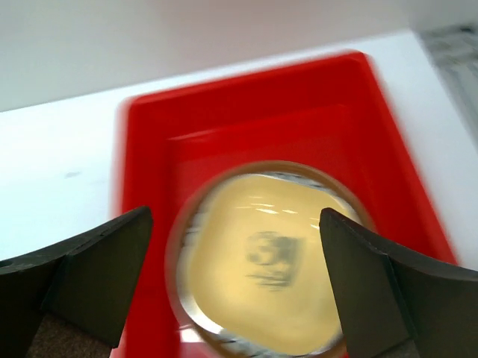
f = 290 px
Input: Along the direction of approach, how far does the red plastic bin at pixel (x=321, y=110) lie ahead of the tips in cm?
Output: 23.4 cm.
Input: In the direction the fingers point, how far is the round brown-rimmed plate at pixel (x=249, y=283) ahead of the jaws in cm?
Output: 1.5 cm.
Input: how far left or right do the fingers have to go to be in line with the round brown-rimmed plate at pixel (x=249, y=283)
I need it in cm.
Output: Right 0.9 cm.
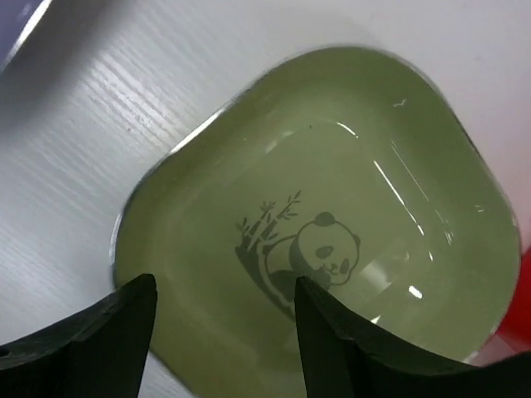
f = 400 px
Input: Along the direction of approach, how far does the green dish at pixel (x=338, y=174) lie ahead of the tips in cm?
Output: 5.7 cm.
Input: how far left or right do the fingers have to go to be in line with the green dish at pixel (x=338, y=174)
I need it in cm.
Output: Right 5.1 cm.
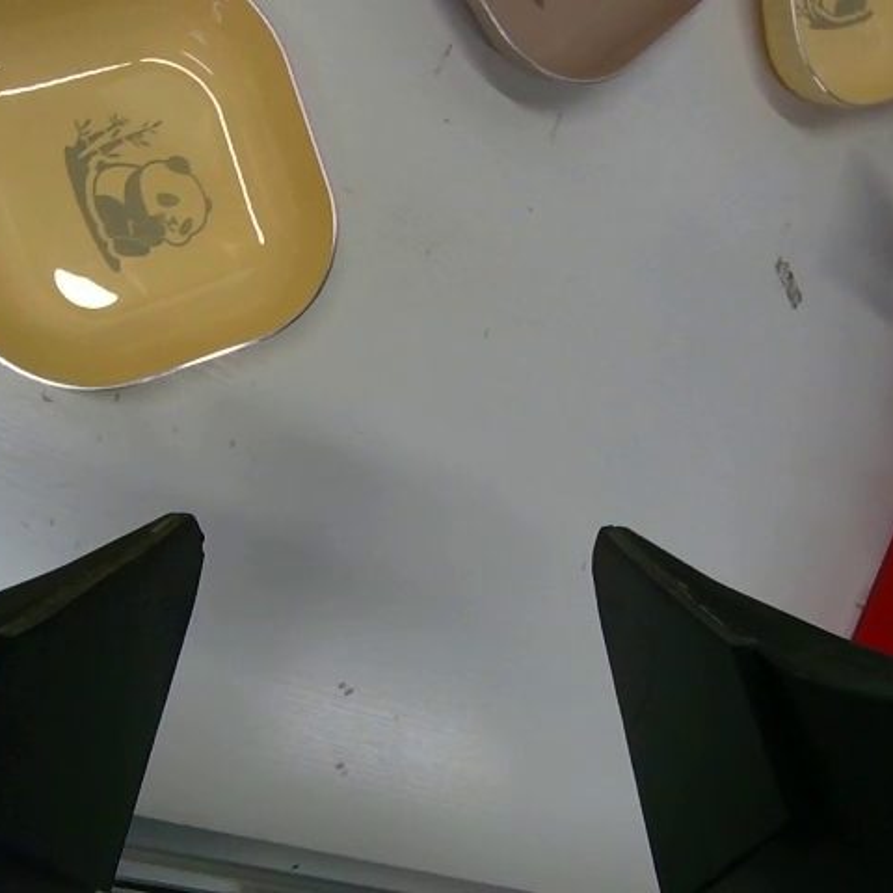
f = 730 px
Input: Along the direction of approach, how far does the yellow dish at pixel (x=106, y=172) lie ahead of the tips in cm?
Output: 18.4 cm.
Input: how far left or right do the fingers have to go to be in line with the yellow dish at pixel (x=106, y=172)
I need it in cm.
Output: Left 12.0 cm.
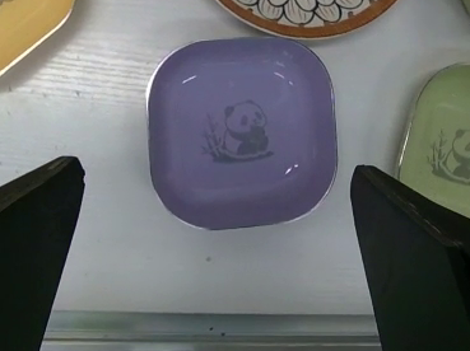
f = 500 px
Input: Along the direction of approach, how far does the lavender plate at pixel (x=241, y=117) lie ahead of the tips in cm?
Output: 17.5 cm.
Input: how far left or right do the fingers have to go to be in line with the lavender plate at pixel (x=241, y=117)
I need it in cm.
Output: Right 1.0 cm.
